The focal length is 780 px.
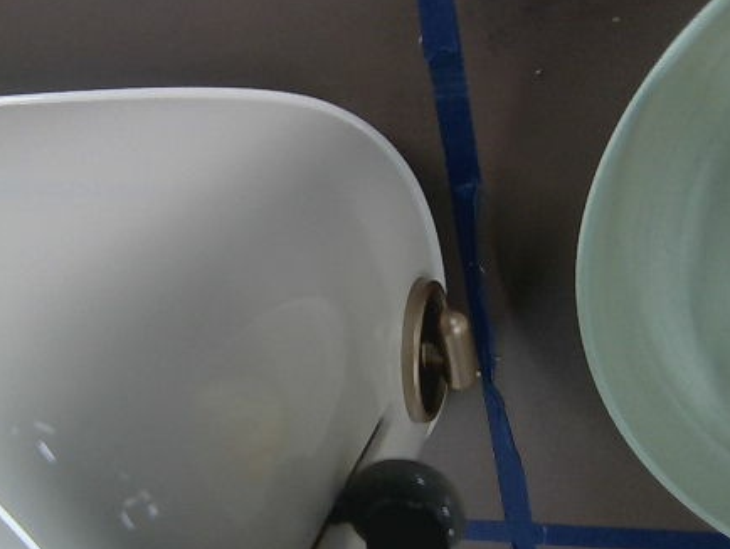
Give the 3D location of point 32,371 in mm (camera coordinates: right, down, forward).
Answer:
(-50, 14, 116)

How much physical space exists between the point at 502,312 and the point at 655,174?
0.224ft

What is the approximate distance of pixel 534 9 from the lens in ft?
0.68

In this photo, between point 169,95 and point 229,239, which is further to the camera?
point 169,95

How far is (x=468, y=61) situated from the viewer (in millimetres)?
219

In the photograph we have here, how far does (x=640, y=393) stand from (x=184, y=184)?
0.467 ft

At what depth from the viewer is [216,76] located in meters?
0.24

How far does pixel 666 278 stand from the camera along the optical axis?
22.0cm

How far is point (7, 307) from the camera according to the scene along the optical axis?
0.401 feet

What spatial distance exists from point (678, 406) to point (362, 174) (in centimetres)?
11.7

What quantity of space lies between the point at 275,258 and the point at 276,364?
0.02 metres

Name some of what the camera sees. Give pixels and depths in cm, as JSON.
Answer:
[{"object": "brown knob", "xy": [439, 362], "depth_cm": 20.7}]

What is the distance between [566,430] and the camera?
0.26m

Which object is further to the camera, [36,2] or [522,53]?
[36,2]

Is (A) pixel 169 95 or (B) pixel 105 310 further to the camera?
(A) pixel 169 95

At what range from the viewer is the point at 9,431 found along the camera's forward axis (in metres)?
0.11

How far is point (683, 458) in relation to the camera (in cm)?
22.9

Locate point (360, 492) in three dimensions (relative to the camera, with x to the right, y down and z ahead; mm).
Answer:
(-1, 45, 161)
